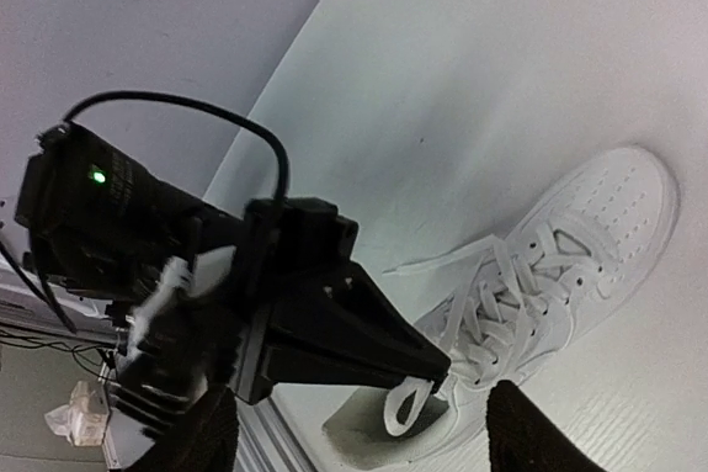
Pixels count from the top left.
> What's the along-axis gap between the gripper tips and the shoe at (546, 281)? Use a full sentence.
Moving straight along its axis, the tool tip reaches the level of the shoe at (546, 281) after 10.8 centimeters.
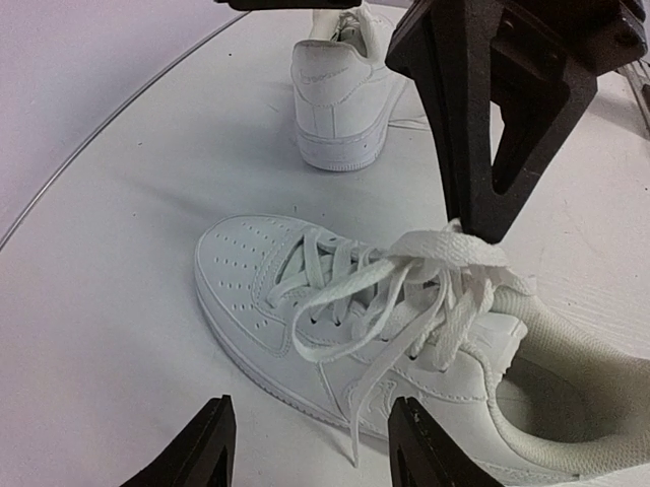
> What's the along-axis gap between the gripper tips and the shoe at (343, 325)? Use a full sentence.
Moving straight along its axis, the tool tip reaches the level of the shoe at (343, 325) after 5.2 centimeters.
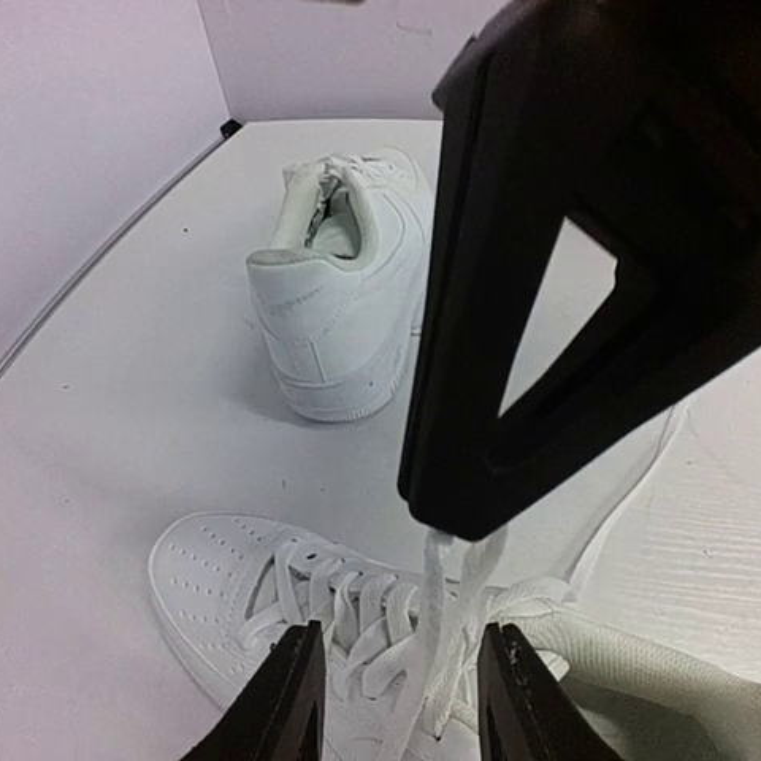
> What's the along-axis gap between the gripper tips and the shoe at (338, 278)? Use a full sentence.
Moving straight along its axis, the tool tip reaches the level of the shoe at (338, 278) after 19.3 centimeters.
